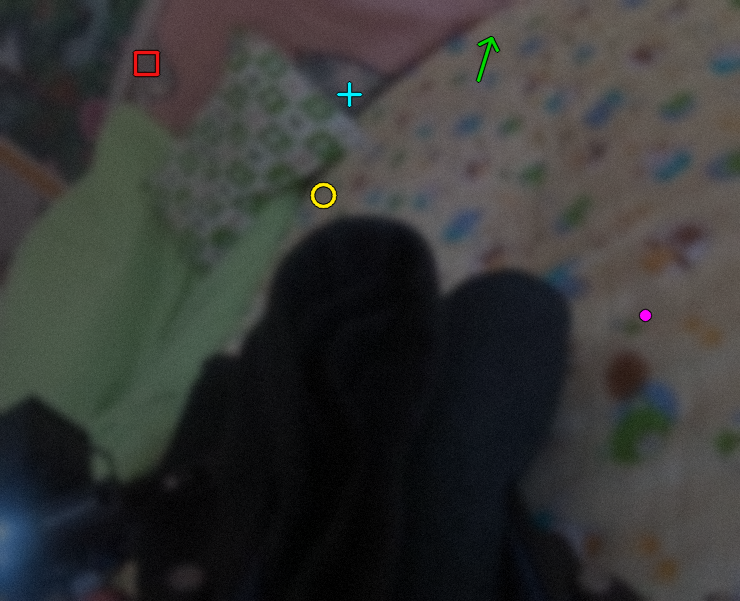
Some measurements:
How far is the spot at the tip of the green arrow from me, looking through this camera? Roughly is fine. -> ~17 inches
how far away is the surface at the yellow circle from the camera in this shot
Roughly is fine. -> ~23 inches
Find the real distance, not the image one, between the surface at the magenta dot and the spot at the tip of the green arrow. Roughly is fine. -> ~17 inches
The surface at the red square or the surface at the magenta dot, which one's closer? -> the surface at the magenta dot
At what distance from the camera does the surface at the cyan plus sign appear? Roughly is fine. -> ~23 inches
